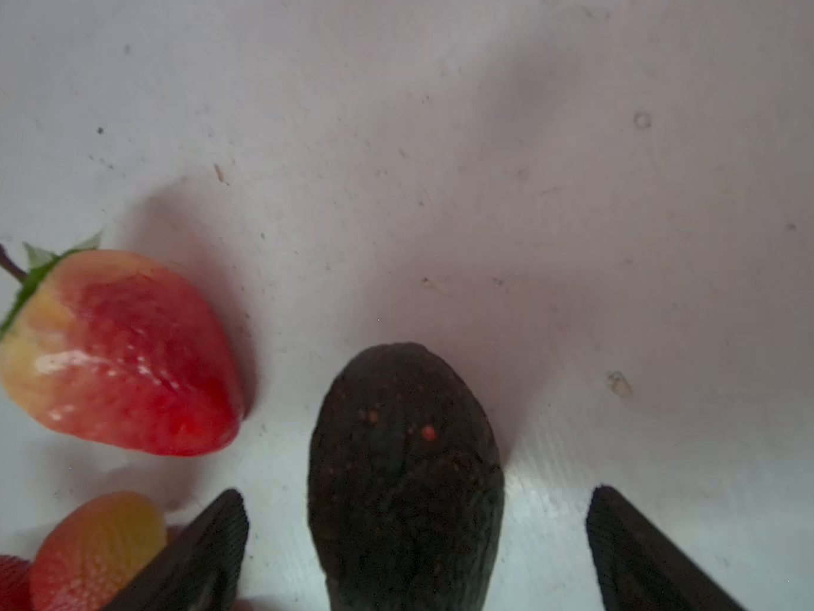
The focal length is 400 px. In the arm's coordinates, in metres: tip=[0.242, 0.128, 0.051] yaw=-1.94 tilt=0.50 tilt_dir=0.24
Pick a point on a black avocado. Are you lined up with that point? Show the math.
Black avocado: pixel (404, 466)
Where the gripper would land: (409, 509)
Error right in the image ≈ 0.001 m
Error up in the image ≈ 0.012 m
Image right, in the arm's axes = (cos(yaw), sin(yaw)) = (cos(-1.94), sin(-1.94)) = (-0.361, -0.933)
Image up, in the arm's axes = (-sin(yaw), cos(yaw)) = (0.933, -0.361)
Move = error right × image right + error up × image up = 0.001 × (-0.361, -0.933) + 0.012 × (0.933, -0.361) = (0.011, -0.005) m
New position = tip + move = (0.242, 0.128) + (0.011, -0.005) = (0.253, 0.123) m
Distance to move = √(0.011² + (-0.005)²) = 0.012 m
Lined up (within 0.02 m)? 0.012 < 0.02, so yes
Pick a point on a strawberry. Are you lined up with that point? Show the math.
Strawberry: pixel (116, 364)
Where the gripper would land: (409, 509)
Error right in the image ≈ -0.086 m
Error up in the image ≈ 0.027 m
Image right, in the arm's axes = (cos(yaw), sin(yaw)) = (cos(-1.94), sin(-1.94)) = (-0.361, -0.933)
Image up, in the arm's axes = (-sin(yaw), cos(yaw)) = (0.933, -0.361)
Move = error right × image right + error up × image up = -0.086 × (-0.361, -0.933) + 0.027 × (0.933, -0.361) = (0.056, 0.070) m
New position = tip + move = (0.242, 0.128) + (0.056, 0.070) = (0.298, 0.198) m
Distance to move = √(0.056² + 0.070²) = 0.090 m
Lined up (within 0.02 m)? 0.090 ≥ 0.02, so no
